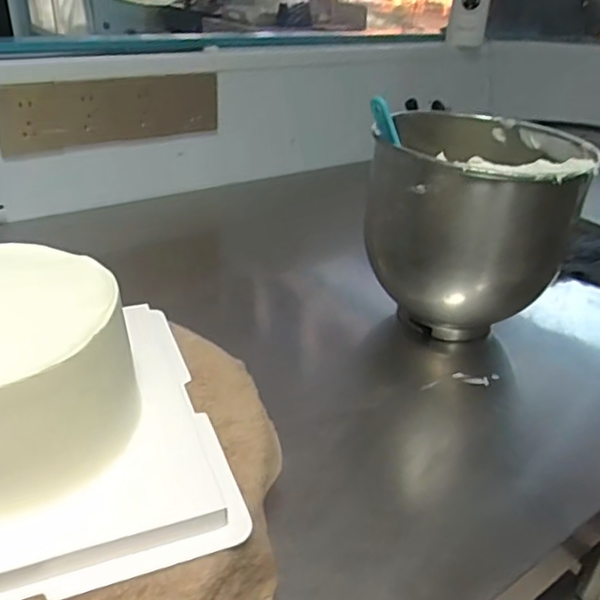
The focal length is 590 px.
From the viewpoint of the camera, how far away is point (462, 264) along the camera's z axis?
0.608 meters

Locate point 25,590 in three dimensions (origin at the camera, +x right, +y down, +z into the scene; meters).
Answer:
(-0.128, 0.135, 0.273)

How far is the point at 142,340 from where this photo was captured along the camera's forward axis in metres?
0.434

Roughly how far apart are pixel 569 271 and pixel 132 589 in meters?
0.757

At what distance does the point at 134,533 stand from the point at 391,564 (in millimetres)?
199

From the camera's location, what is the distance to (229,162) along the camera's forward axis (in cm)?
106.1

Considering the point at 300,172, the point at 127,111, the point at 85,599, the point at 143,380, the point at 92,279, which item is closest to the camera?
the point at 85,599

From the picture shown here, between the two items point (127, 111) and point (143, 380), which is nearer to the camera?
point (143, 380)

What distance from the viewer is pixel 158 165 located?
39.10 inches

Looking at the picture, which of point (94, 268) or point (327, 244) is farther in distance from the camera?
point (327, 244)

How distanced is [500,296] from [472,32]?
87.4 centimetres

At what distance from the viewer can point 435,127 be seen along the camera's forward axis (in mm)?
681

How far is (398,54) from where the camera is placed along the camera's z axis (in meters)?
1.131

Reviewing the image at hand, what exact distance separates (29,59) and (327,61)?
49.5 cm

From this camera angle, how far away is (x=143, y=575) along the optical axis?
0.283 meters

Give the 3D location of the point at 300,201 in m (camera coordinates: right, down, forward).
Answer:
(0.001, -0.181, 1.093)

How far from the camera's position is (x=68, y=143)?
2.888 ft

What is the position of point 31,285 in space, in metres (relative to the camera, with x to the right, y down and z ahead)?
(-0.153, -0.008, 0.338)

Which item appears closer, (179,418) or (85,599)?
(85,599)

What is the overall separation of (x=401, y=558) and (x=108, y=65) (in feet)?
2.550

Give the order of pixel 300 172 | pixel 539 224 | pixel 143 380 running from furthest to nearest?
pixel 300 172, pixel 539 224, pixel 143 380

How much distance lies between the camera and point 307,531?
43.5 cm

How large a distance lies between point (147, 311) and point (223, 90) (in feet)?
2.067
